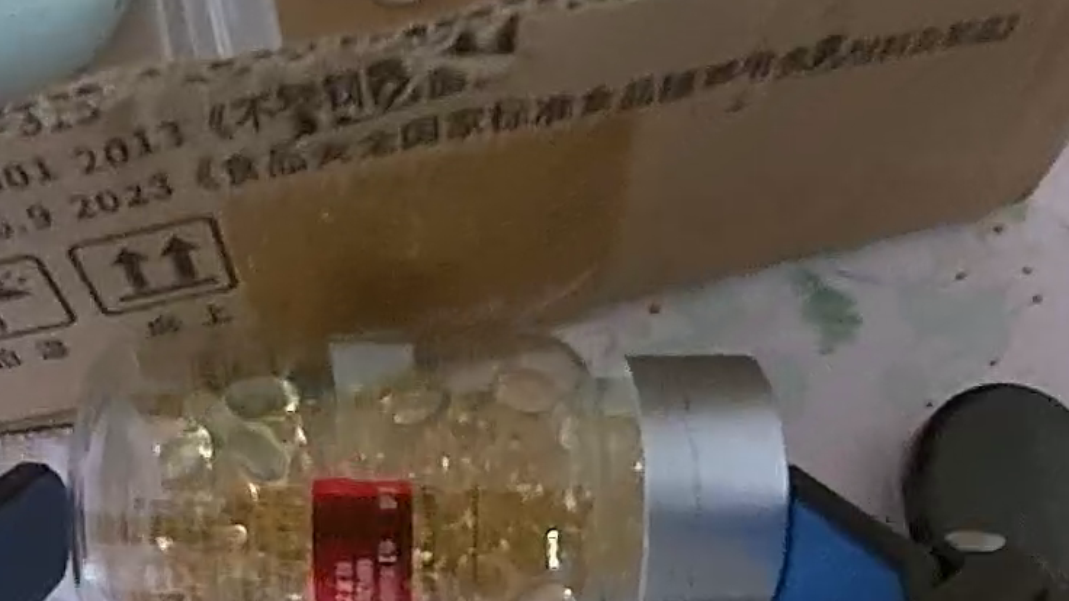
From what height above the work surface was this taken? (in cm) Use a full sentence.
The lens's height over the work surface is 16.4 cm.
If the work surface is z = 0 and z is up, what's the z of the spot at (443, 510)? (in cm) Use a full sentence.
Measured up from the work surface, the spot at (443, 510) is at 4.1 cm.
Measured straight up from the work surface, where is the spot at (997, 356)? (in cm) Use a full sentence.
The spot at (997, 356) is 0.0 cm above the work surface.
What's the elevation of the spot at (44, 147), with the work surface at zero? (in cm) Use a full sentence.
The spot at (44, 147) is 7.2 cm above the work surface.
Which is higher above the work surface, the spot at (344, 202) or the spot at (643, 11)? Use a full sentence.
The one that's higher is the spot at (643, 11).
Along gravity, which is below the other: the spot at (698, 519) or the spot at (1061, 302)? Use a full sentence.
The one that's lower is the spot at (1061, 302).
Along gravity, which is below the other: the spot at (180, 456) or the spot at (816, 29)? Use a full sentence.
Of the spot at (180, 456) and the spot at (816, 29), the spot at (180, 456) is lower.
